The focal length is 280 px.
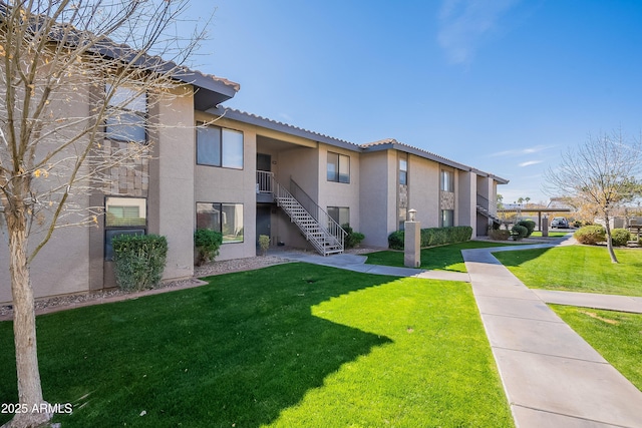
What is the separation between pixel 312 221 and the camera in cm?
1391

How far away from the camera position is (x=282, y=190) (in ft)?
49.8

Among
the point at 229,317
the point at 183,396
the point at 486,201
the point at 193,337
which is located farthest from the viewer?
the point at 486,201

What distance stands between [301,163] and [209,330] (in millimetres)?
11070

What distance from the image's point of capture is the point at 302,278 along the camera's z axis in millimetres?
8383

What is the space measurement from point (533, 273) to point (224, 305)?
9805mm

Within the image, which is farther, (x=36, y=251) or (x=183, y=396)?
(x=183, y=396)

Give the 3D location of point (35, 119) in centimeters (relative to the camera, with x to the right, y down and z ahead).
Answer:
(-244, -81, 239)

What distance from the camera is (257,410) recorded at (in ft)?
9.13

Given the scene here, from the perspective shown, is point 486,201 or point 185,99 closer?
point 185,99

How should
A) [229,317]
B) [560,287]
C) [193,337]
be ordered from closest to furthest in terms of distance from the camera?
[193,337] → [229,317] → [560,287]

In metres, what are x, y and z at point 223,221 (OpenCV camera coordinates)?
(-3.86, 0.28, 11.01)

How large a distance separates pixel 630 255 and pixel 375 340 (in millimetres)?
17330

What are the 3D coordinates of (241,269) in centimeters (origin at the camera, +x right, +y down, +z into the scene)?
(-276, 191, 965)

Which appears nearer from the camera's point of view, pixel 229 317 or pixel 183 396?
pixel 183 396

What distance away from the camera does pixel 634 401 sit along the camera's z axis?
292 cm

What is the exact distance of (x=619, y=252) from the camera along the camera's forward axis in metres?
15.0

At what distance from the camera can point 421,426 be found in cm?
259

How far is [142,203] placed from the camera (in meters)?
7.61

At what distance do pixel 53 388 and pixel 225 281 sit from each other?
193 inches

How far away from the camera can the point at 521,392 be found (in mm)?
3064

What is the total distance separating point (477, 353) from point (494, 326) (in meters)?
1.26

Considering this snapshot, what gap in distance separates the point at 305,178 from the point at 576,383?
497 inches
